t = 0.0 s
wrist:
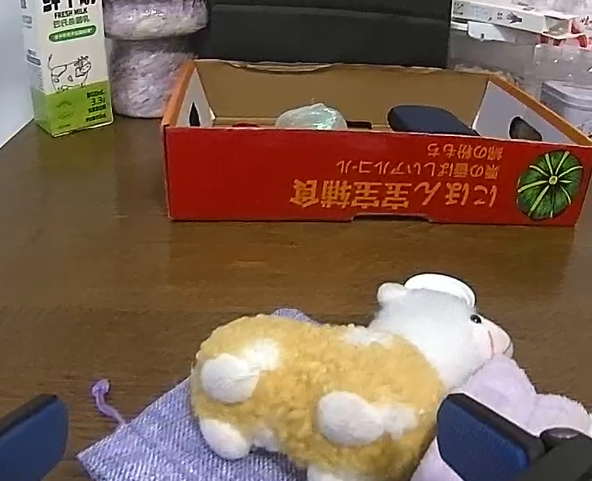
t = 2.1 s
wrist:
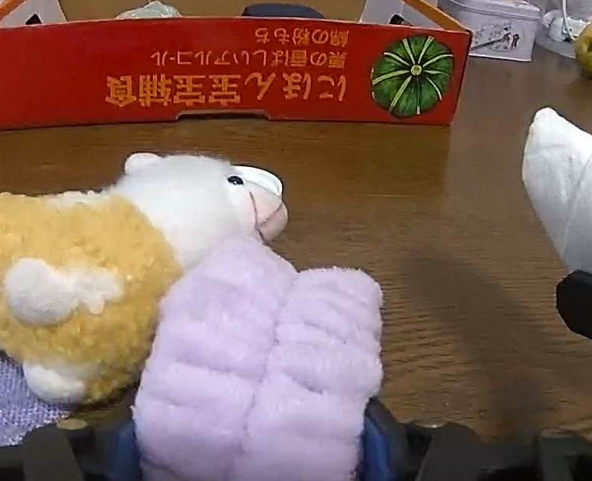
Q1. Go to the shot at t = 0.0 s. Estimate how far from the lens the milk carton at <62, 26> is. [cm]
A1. 52.4

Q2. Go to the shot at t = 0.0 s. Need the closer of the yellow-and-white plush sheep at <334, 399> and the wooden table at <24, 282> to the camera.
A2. yellow-and-white plush sheep

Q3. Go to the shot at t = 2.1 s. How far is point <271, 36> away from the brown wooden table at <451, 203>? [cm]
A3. 14.8

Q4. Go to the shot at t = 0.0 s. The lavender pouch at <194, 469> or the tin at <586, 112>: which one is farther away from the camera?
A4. tin

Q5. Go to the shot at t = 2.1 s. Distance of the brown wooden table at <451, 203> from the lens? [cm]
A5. 31.3

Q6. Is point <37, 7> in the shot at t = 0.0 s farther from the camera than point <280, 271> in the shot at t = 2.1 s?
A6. Yep

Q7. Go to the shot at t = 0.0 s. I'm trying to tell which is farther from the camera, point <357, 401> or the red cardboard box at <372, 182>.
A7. red cardboard box at <372, 182>

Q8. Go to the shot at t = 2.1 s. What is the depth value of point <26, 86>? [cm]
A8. 33.1

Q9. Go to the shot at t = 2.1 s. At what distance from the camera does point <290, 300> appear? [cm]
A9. 14.5

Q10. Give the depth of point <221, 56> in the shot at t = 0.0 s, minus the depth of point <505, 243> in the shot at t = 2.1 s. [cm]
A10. 31.3

